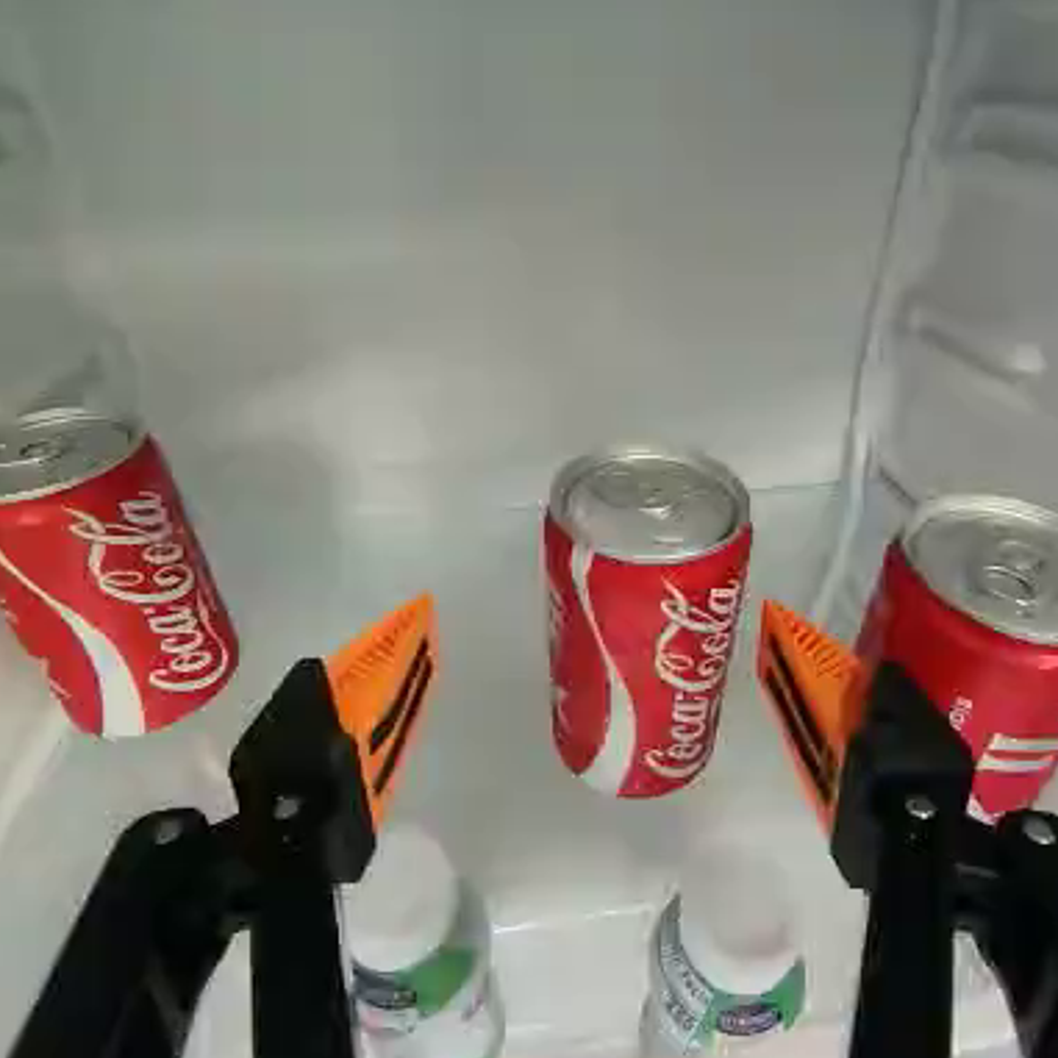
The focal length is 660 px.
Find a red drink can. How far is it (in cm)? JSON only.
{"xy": [648, 520], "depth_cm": 17.9}
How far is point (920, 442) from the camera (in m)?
0.346
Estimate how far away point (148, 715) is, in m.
0.227
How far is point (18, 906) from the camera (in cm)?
20.5
